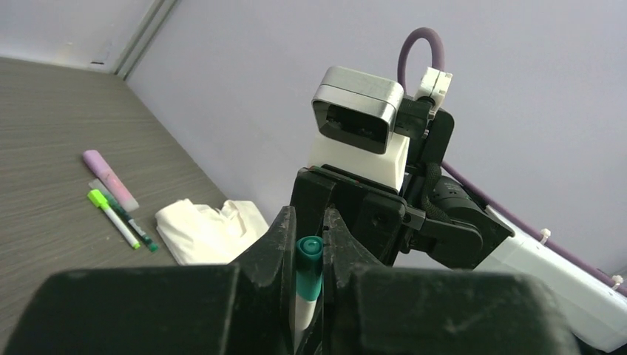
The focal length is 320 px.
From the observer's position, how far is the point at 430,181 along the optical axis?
24.6cm

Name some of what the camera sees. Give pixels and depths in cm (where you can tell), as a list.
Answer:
- white pen [301,319]
- teal pen cap [308,259]
- bench [44,140]: 46.8 cm

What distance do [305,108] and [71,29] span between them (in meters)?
0.469

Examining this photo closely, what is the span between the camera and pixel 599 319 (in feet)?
0.958

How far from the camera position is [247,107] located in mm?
695

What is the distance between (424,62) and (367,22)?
132mm

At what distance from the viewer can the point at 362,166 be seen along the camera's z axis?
18.8 cm

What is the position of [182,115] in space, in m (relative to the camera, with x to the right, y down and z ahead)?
(-0.303, -0.148, 0.739)

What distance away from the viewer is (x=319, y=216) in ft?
0.585

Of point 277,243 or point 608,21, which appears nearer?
point 277,243

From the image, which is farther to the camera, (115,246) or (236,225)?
(236,225)

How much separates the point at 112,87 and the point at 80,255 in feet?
1.426

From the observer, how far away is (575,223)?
1.849ft

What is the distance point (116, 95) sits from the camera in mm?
673

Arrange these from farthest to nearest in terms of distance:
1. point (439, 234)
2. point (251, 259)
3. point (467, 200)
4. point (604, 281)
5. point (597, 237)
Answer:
point (597, 237), point (604, 281), point (467, 200), point (439, 234), point (251, 259)

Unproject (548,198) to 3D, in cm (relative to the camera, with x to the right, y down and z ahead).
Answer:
(42.2, 3.4, 56.8)

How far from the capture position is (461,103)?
57.9 centimetres

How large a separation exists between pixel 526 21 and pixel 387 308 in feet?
2.186
